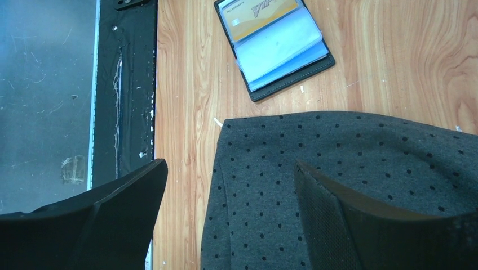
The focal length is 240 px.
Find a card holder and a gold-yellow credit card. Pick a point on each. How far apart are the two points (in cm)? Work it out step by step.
Card holder: at (283, 53), depth ≈ 27.3 cm
Gold-yellow credit card: at (248, 14), depth ≈ 30.5 cm
Offset in the image plane ≈ 7.2 cm
Depth offset = 30.5 - 27.3 = 3.2 cm
Straight-line distance = sqrt(offset in the image plane^2 + depth offset^2) = sqrt(7.2^2 + 3.2^2) = 7.9 cm
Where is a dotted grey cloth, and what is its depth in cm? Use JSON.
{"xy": [403, 160], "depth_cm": 22.7}
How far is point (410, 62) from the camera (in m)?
0.246
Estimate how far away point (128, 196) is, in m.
0.100
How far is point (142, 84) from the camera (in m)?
0.374
